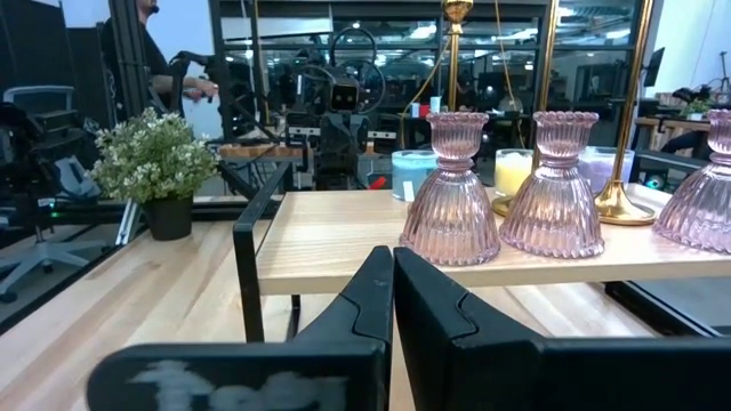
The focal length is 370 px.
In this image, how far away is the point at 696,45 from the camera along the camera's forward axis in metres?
3.467

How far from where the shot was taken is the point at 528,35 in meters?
4.507

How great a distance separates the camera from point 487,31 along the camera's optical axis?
4.496 m

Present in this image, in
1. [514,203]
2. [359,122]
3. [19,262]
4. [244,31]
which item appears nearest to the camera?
[514,203]

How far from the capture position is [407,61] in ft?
13.841

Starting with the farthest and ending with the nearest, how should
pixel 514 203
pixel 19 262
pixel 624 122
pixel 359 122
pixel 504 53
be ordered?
pixel 504 53
pixel 19 262
pixel 359 122
pixel 624 122
pixel 514 203

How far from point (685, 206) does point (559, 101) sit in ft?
16.881

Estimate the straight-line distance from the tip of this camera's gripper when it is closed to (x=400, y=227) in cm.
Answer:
18.9

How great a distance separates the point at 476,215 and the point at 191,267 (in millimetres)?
464

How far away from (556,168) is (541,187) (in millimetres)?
16

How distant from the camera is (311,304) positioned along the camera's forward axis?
456 millimetres

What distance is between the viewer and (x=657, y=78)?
3650 millimetres

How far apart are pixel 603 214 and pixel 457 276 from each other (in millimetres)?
168

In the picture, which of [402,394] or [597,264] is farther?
[402,394]

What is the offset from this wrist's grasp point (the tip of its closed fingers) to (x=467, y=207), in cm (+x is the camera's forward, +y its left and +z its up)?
(12.5, -5.5, 1.6)

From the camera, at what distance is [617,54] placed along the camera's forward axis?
14.131 ft

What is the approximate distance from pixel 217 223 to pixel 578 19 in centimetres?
517.5

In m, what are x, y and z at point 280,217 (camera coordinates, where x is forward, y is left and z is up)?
(0.323, 0.072, -0.013)

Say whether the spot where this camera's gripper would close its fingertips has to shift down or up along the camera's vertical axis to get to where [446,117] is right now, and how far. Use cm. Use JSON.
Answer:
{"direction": "up", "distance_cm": 7.3}

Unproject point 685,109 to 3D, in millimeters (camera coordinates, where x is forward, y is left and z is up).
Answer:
(3072, -2682, 781)

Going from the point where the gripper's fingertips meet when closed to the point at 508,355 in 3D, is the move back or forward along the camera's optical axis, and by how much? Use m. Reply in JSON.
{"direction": "back", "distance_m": 0.064}

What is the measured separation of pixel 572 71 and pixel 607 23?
598 millimetres

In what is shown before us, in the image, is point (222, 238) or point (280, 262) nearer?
point (280, 262)

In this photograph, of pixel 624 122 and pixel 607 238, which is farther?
pixel 624 122

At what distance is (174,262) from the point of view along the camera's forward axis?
570mm

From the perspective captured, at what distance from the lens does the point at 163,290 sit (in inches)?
19.18

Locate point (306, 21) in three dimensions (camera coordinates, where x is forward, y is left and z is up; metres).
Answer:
(3.928, 0.601, 1.921)
